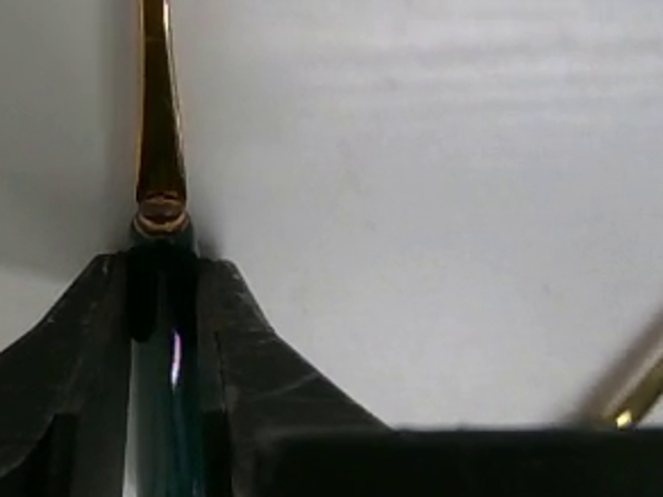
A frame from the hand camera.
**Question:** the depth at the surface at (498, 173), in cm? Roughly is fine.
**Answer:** 15 centimetres.

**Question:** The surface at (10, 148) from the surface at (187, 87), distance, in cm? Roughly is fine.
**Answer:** 3 centimetres.

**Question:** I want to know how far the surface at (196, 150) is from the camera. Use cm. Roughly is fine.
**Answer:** 14 centimetres.

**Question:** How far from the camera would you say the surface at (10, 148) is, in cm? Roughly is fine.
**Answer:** 13 centimetres.

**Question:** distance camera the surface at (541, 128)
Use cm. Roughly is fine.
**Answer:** 15 centimetres.

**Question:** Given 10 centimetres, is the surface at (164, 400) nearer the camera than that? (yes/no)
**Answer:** No.

